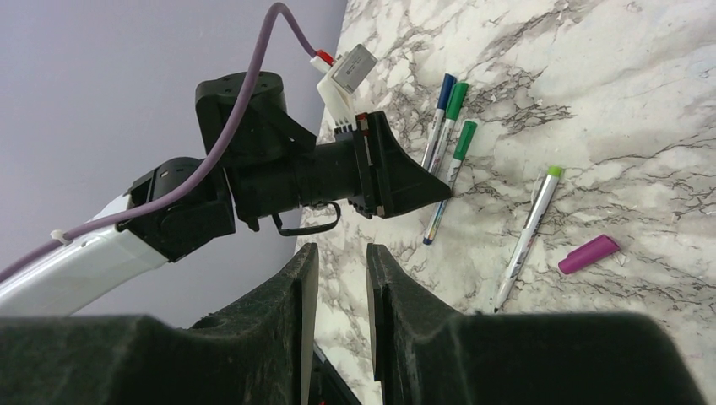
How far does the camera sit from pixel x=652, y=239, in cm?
23.2cm
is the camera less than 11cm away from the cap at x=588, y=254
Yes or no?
No
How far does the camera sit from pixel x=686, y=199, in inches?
8.7in
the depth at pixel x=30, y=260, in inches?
12.5in
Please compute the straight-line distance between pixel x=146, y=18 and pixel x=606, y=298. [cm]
77.2cm
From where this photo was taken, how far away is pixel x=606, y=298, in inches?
9.8in
